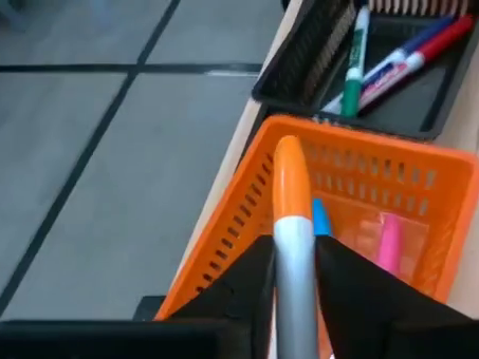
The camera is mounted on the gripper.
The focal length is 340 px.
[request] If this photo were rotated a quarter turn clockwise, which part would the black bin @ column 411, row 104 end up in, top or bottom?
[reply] bottom
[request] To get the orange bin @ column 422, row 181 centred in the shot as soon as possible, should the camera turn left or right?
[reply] right
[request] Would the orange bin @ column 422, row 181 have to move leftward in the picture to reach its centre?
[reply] yes
